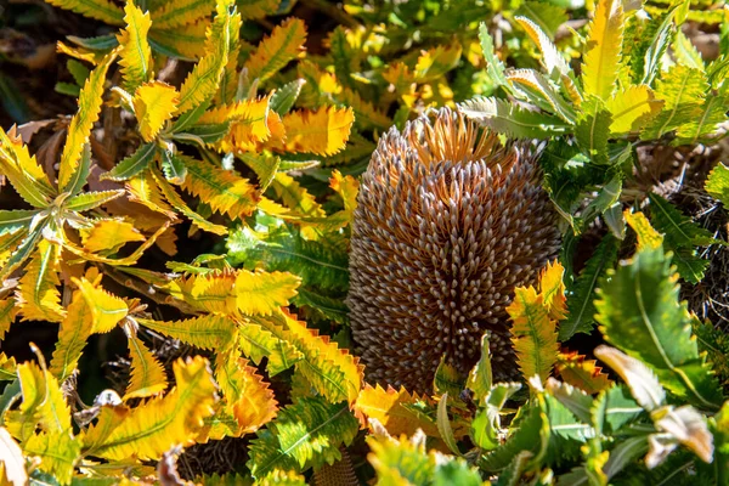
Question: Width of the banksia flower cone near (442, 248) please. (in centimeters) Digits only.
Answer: 8.5

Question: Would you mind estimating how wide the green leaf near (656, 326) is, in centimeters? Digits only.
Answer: 2.7

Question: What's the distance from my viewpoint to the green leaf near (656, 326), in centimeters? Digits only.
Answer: 40.1

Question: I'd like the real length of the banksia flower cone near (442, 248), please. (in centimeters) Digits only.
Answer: 12.2

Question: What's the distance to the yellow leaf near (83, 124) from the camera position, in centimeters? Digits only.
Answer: 50.4

